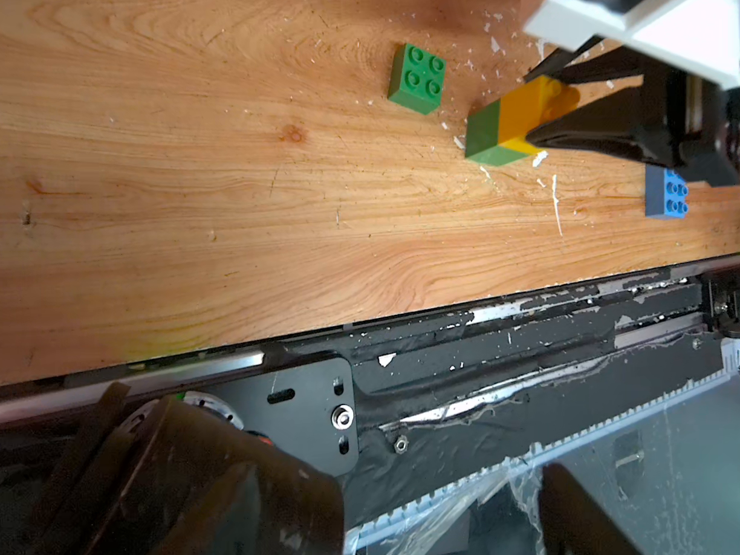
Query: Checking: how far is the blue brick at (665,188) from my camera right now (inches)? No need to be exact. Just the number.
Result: 15
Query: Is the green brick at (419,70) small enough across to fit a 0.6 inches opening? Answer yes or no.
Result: No.
